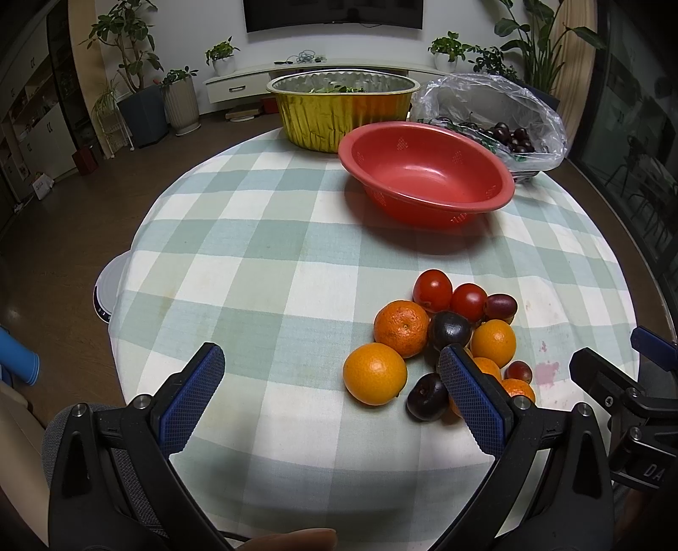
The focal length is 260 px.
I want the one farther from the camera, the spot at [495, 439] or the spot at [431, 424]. the spot at [431, 424]
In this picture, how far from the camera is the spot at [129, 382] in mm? 156 millimetres
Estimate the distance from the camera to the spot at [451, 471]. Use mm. 119 millimetres
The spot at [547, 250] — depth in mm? 233 millimetres
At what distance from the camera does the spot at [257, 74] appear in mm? 1402 millimetres
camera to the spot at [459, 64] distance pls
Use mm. 1319 millimetres
